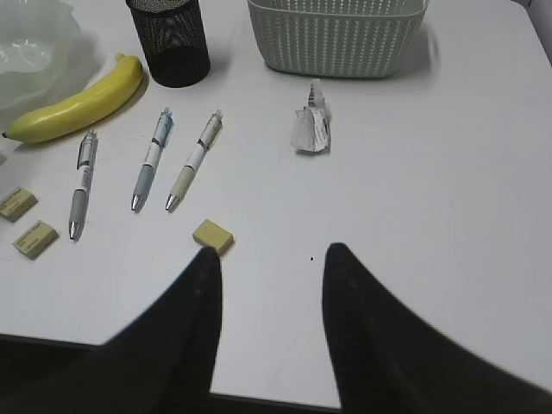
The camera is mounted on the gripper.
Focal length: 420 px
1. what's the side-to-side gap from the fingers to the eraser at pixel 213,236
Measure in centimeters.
Probably 5.0 cm left.
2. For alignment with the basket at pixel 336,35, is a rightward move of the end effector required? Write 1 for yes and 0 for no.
1
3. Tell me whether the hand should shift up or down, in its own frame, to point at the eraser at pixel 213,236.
The gripper should go down.
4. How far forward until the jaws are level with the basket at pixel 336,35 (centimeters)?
About 40.0 cm.
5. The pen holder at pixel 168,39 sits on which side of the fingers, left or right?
My answer: left.
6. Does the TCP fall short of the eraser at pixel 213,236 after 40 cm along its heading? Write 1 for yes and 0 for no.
0
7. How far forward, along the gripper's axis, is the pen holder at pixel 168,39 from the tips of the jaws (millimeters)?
About 418 mm along the axis.
